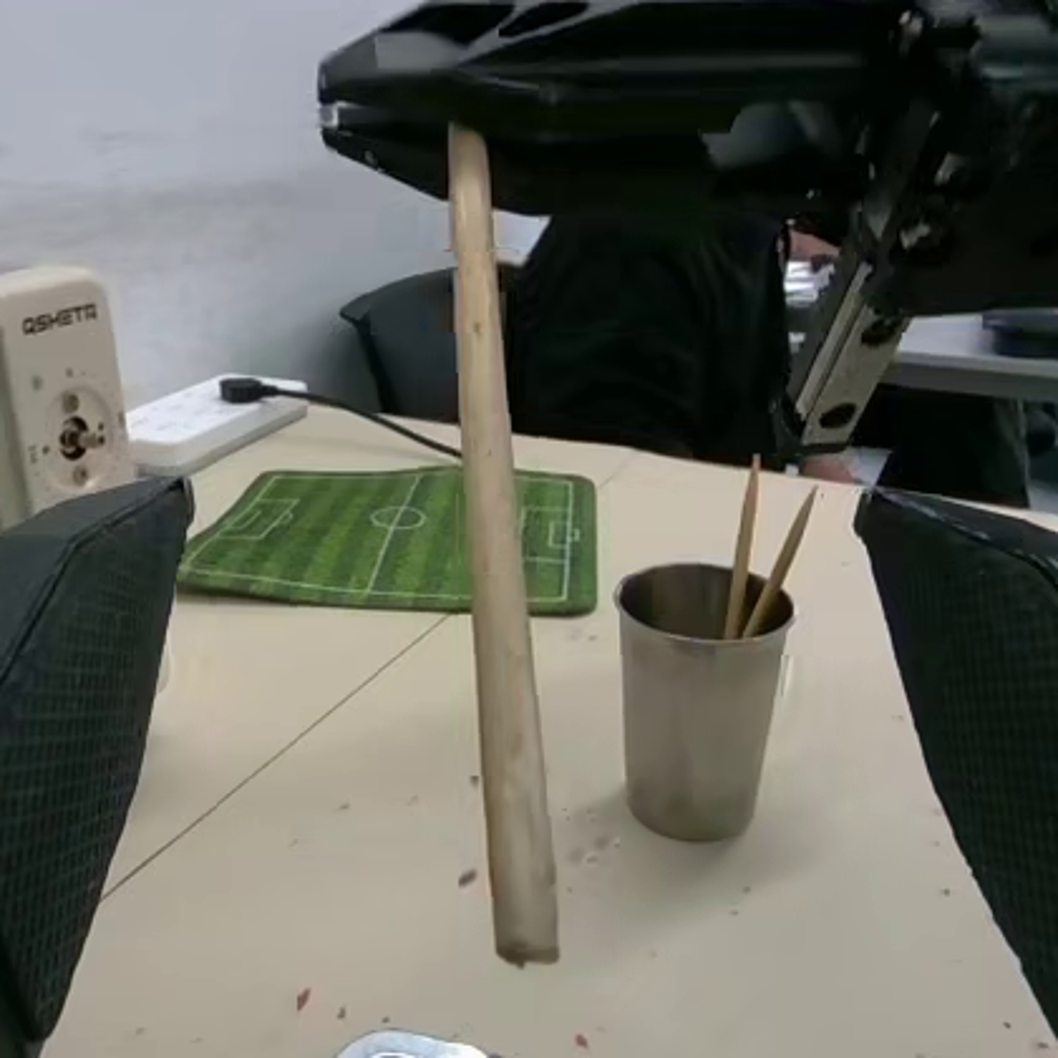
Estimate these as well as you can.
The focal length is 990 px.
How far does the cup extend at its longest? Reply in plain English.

I'd put the cup at 9.9 cm.

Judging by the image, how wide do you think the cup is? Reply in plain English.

Around 5.3 cm, I'd say.

